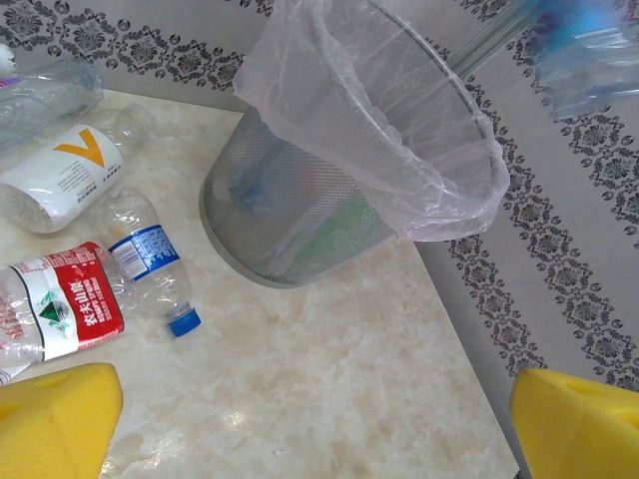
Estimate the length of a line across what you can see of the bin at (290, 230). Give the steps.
True span ≈ 32.3 cm
Opposite edges: (213, 166), (466, 91)
Span in pixels = √((466 - 213)² + (166 - 91)²) = 264 px
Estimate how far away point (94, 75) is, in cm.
44.7
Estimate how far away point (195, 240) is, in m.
0.483
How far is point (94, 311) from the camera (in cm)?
33.0
